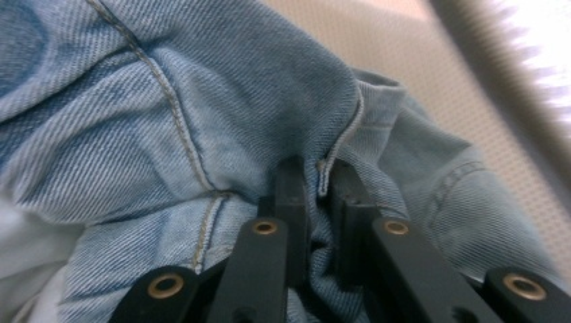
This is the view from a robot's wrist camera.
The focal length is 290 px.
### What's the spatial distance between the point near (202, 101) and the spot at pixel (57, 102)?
3.7 centimeters

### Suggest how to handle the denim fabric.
Pinch a fold and lift gently.

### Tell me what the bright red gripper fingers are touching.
The gripper fingers are black, not red, and they are touching blue denim fabric.

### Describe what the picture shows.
A black gripper with brass-coloured fittings is pinching crumpled light blue denim, with a pale textured surface and a shiny blurred bar behind it.

